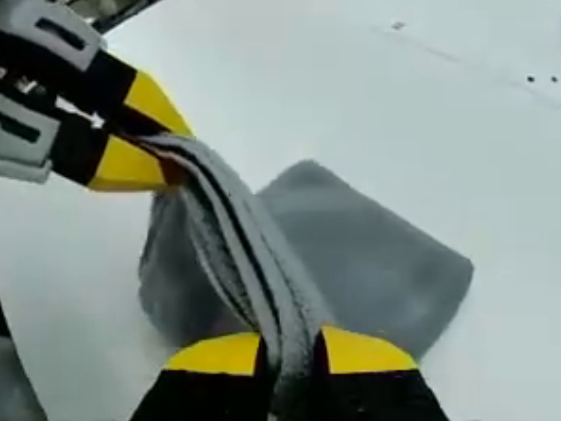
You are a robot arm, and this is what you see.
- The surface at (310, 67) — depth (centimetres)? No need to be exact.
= 47
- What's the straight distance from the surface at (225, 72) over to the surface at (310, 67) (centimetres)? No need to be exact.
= 11
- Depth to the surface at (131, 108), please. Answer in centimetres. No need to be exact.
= 17
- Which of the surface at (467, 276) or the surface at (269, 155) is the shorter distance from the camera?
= surface at (467, 276)
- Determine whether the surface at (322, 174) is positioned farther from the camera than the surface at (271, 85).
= no
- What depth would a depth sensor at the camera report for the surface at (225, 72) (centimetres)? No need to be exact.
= 50
